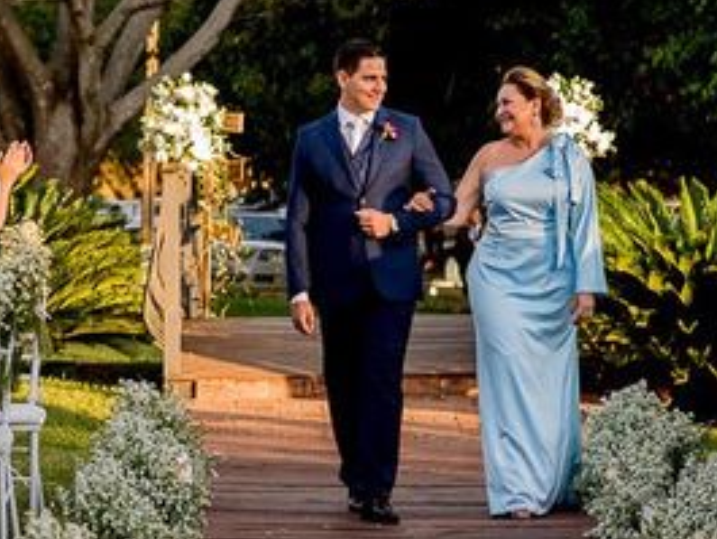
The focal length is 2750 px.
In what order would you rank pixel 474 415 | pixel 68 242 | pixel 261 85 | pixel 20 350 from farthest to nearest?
1. pixel 261 85
2. pixel 68 242
3. pixel 474 415
4. pixel 20 350

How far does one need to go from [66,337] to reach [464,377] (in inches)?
164

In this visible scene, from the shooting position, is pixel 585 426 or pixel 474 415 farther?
pixel 474 415

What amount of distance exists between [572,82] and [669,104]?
7485mm

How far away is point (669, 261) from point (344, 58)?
4870 millimetres

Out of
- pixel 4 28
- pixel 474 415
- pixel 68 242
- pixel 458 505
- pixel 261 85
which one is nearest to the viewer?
pixel 458 505

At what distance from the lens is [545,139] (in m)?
12.5

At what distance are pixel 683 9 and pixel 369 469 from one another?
1624cm

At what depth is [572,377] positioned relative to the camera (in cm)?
1255

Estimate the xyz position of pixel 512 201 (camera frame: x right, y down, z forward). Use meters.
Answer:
(0.70, -0.31, 12.45)

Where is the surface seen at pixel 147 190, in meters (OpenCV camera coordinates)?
(-1.89, -0.70, 24.64)

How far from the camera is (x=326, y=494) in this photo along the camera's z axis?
13.5 meters

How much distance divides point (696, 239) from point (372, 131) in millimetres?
4867

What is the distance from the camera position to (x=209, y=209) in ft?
83.0

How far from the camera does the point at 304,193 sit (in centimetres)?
1231

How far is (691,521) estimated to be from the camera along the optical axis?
10058 millimetres

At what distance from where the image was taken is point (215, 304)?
88.2 ft

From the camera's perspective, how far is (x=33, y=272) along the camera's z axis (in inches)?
381

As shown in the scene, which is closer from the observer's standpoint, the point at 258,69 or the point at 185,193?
the point at 185,193

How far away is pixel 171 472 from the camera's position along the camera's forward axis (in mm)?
11417

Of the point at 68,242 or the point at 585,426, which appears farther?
the point at 68,242

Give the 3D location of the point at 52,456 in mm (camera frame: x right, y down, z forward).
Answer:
(-1661, 1014, 14996)

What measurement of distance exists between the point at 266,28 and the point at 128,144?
26.6m
